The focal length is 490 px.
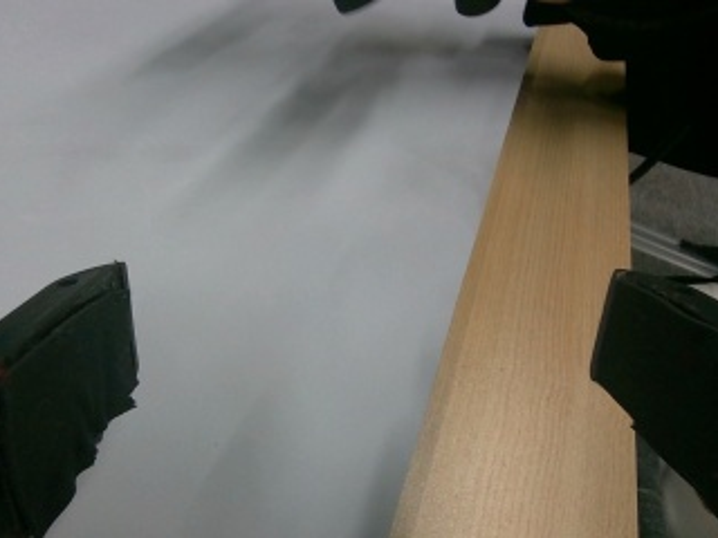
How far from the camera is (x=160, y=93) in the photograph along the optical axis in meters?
0.216

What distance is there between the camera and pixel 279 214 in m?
0.184

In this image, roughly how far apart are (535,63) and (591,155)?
10.0 cm

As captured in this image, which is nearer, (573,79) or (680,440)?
(680,440)

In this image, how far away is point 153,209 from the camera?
172 millimetres

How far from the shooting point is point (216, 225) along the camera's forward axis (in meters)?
0.174

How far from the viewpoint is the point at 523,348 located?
0.194 metres

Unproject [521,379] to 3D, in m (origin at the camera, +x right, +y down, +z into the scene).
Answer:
(0.059, 0.041, 0.184)

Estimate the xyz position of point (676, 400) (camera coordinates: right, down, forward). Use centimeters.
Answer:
(4.8, 2.0, 7.8)

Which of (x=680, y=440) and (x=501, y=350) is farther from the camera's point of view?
(x=501, y=350)

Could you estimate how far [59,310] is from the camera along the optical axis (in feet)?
0.218

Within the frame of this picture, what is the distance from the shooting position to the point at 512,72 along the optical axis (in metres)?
0.300

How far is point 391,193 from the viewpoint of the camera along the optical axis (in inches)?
8.08

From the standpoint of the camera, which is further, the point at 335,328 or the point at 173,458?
the point at 335,328

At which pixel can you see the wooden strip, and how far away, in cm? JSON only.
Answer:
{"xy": [528, 337], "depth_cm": 19.8}

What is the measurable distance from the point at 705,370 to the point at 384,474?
0.272ft

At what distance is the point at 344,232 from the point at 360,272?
0.020 m

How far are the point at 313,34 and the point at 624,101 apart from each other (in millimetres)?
221
